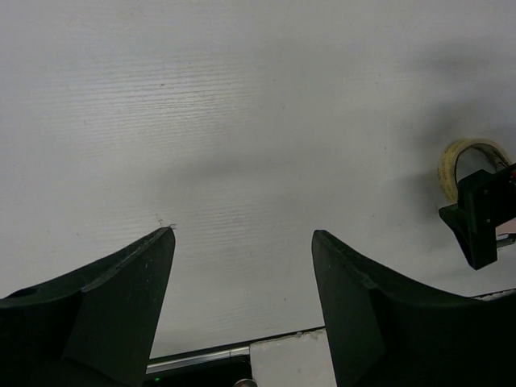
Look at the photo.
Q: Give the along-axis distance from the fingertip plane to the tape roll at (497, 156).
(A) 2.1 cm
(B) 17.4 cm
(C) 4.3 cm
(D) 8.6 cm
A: (B) 17.4 cm
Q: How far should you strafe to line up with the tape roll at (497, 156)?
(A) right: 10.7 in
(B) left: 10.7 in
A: (A) right: 10.7 in
